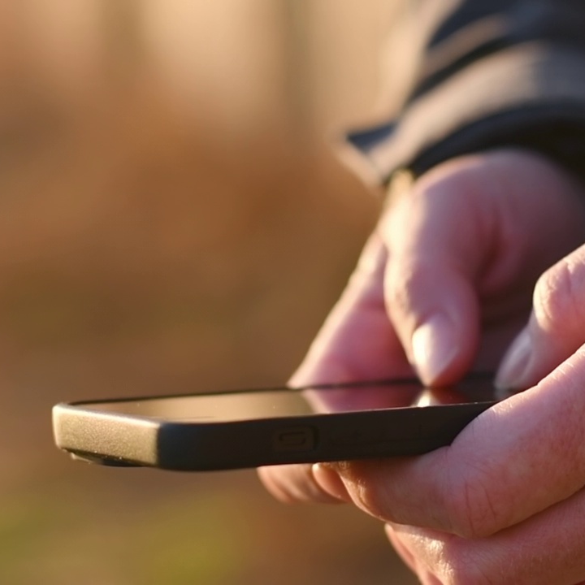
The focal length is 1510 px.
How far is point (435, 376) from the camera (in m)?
0.556
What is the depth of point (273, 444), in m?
0.417
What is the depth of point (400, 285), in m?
0.576
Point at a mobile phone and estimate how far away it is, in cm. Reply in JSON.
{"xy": [265, 426], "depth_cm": 41.7}
